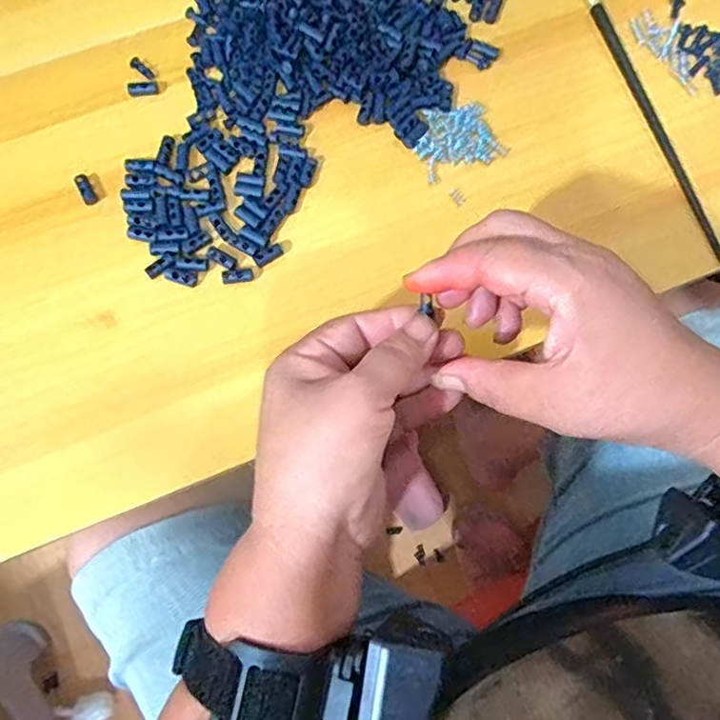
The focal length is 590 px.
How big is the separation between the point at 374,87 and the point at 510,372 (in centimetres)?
22.5

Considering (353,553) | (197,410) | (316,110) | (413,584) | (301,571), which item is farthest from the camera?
(413,584)

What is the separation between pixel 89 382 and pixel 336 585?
0.193 metres

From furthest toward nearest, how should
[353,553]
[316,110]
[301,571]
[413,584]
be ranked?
[413,584]
[316,110]
[353,553]
[301,571]

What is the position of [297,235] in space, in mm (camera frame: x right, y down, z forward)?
(-38, -75, 357)

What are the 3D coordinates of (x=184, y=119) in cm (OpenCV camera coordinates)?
(-10.9, -14.9, 36.6)

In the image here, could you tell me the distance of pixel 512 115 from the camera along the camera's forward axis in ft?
1.230

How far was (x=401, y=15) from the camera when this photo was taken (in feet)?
1.252

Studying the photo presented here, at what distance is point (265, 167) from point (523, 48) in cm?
18.8

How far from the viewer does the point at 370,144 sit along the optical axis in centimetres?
37.0

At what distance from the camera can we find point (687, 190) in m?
0.366

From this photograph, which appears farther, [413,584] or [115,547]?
[413,584]

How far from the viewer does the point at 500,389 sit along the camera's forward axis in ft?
0.797

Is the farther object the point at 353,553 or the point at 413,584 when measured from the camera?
the point at 413,584

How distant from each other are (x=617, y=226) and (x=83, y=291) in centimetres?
32.5

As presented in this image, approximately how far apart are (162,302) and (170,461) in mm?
92

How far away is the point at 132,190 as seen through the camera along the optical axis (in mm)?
355

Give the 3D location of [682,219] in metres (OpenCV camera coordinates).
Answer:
(0.198, -0.086, 0.363)

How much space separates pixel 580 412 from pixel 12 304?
31.3 centimetres

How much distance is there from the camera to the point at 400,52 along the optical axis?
0.376m

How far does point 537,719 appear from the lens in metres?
0.235

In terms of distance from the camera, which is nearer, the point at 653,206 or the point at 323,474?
the point at 323,474

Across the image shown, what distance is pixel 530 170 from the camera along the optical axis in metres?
0.370
